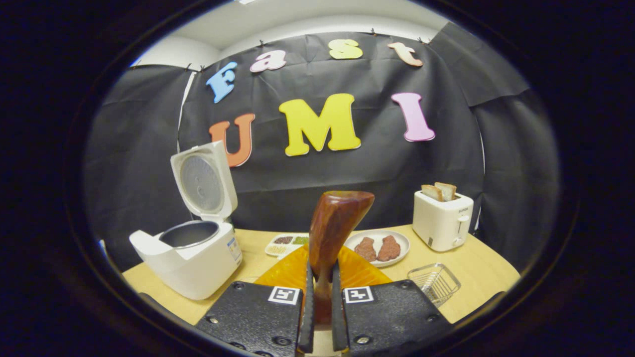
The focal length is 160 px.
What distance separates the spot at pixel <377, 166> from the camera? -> 69.8 centimetres
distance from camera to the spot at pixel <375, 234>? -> 52.0 centimetres
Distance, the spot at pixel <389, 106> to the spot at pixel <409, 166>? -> 34.6 centimetres
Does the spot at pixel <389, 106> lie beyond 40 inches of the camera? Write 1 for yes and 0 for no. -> 0
